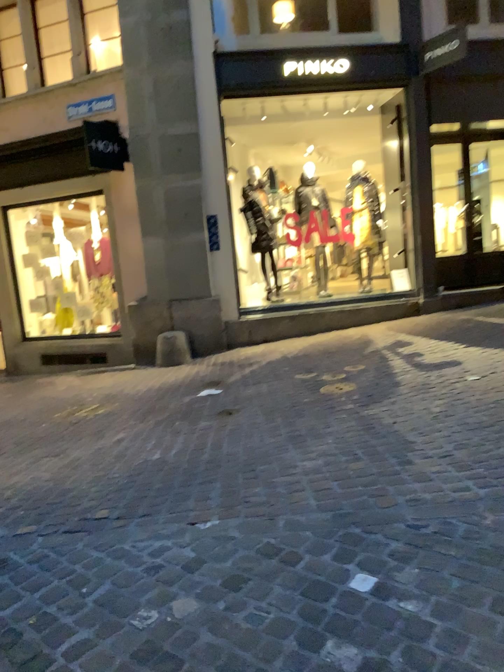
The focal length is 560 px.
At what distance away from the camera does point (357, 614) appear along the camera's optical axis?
172cm

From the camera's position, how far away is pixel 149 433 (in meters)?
4.02

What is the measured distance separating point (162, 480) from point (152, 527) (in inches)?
22.0

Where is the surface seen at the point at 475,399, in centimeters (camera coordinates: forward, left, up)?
(363, -146, -46)

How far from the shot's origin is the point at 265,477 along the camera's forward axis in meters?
2.84

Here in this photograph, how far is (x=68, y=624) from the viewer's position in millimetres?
1870

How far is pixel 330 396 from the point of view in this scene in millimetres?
4270

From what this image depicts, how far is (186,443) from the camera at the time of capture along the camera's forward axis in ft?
11.9

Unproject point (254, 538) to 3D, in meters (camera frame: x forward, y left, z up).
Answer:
(2.24, -0.02, -0.84)

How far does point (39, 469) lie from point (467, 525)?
2531 mm

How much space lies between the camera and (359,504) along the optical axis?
2387mm

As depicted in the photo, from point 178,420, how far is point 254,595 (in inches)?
98.2

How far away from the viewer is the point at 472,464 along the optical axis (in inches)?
104

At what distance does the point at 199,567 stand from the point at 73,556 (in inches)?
22.3

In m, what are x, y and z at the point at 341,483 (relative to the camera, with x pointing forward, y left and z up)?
(2.63, -0.43, -0.73)

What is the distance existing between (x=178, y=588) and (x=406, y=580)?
2.59ft

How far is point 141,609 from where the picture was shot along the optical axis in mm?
1894
